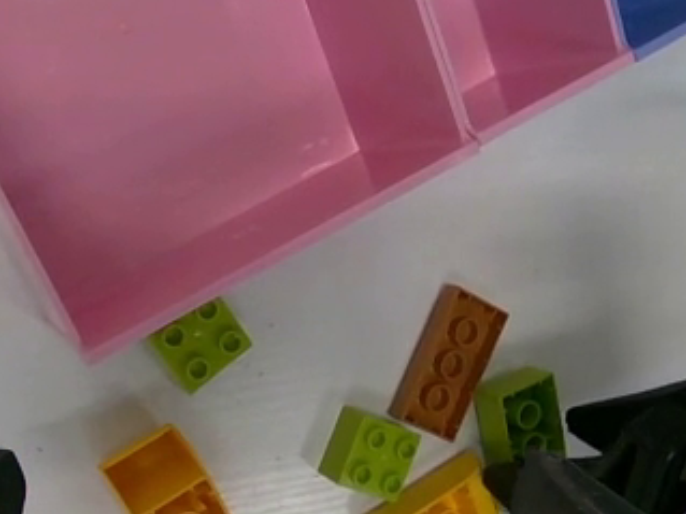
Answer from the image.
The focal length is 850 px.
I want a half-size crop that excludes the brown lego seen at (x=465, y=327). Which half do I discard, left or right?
right
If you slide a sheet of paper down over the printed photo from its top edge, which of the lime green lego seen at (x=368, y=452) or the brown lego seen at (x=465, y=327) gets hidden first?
the brown lego
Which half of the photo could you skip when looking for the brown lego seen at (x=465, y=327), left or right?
left
